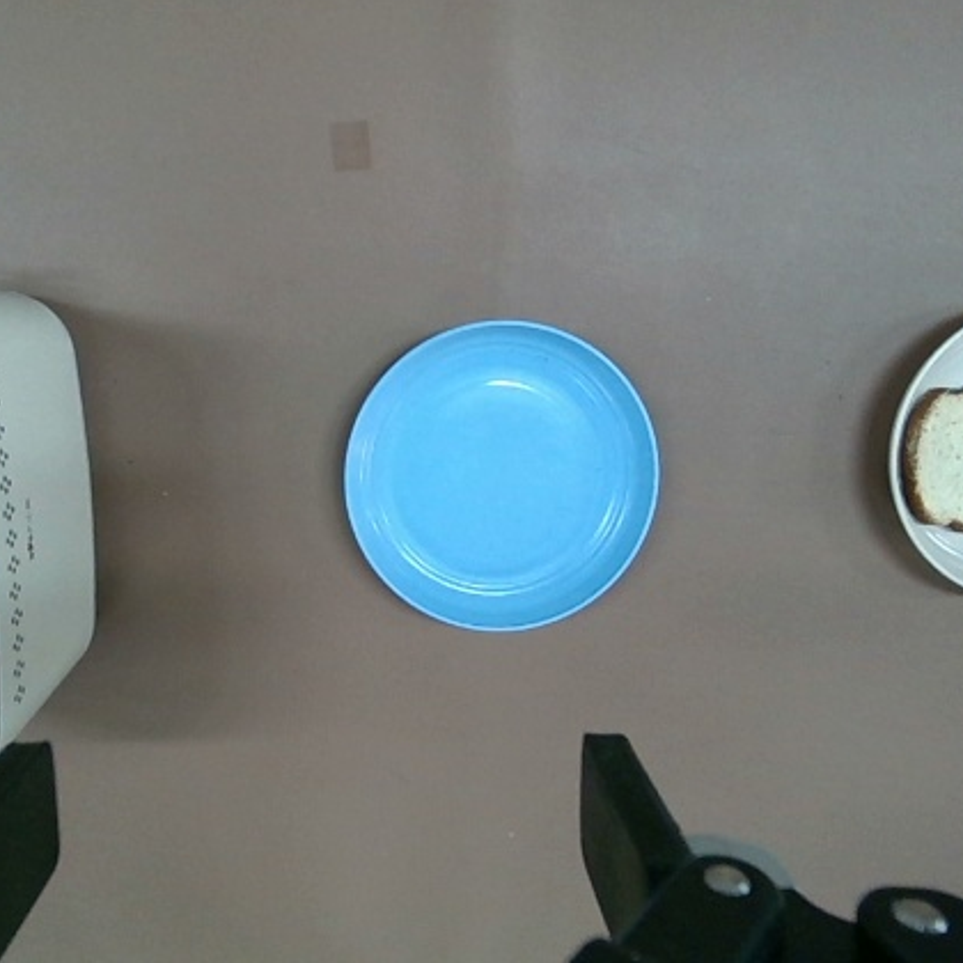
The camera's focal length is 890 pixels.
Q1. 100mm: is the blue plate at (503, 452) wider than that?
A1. Yep.

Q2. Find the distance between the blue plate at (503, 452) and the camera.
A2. It's 57.2cm away.

